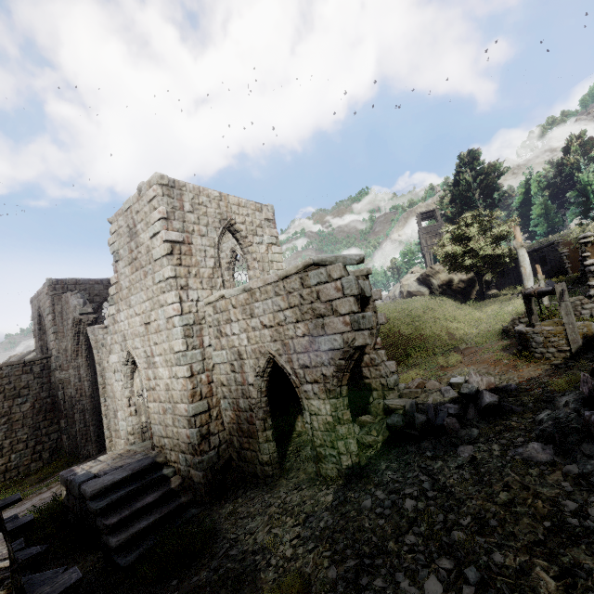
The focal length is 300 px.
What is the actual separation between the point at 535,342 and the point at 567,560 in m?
6.99

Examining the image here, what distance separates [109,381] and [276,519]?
10809 millimetres

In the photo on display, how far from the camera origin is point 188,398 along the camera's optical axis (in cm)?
959

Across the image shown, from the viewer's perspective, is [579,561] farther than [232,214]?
No

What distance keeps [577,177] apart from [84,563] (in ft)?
171

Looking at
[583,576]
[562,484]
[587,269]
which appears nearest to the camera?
[583,576]

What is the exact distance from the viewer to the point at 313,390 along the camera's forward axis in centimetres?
788

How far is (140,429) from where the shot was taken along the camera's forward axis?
12.5 metres

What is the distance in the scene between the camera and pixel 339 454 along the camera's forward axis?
7.46 m

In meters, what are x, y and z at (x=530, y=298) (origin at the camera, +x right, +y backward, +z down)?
(8.42, -10.72, 0.05)

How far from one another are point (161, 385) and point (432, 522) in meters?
9.14

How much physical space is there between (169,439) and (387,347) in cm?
1155

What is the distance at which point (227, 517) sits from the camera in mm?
7852

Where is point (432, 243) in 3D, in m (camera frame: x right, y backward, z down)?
(19.69, -43.00, -7.73)

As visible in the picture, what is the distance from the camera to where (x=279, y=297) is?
846 centimetres

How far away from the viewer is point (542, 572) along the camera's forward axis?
3.80 metres

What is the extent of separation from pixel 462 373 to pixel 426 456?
15.1ft

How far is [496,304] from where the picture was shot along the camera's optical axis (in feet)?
67.7

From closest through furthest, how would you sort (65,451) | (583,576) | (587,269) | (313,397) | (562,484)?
(583,576)
(562,484)
(313,397)
(587,269)
(65,451)

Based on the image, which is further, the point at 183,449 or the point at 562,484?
the point at 183,449

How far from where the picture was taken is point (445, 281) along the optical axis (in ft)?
108

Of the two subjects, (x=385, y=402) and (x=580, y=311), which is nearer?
(x=385, y=402)

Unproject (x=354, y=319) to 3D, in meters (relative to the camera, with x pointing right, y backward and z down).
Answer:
(1.34, -6.98, 0.53)
